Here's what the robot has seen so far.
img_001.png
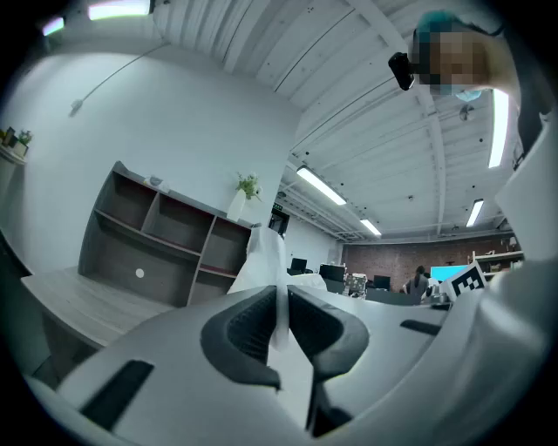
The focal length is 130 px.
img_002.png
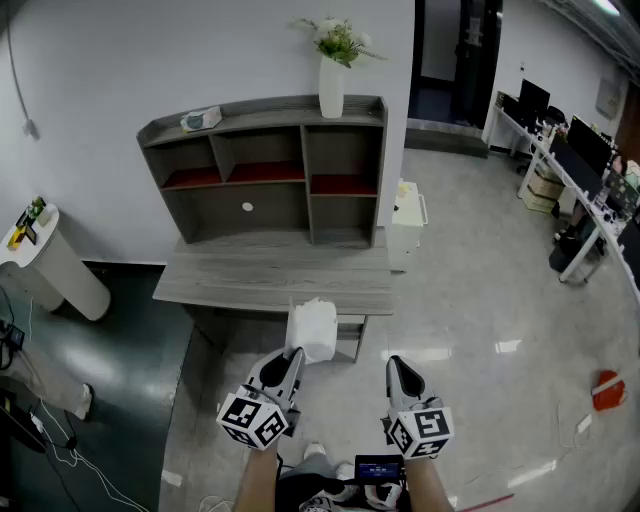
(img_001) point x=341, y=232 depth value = 4.60 metres
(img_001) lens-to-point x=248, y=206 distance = 0.86 metres
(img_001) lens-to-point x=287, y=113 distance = 1.20 metres
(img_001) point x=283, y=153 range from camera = 1.09 metres
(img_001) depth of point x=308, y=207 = 3.80 metres
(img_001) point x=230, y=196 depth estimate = 0.80 metres
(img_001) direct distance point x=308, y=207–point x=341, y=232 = 1.82 metres
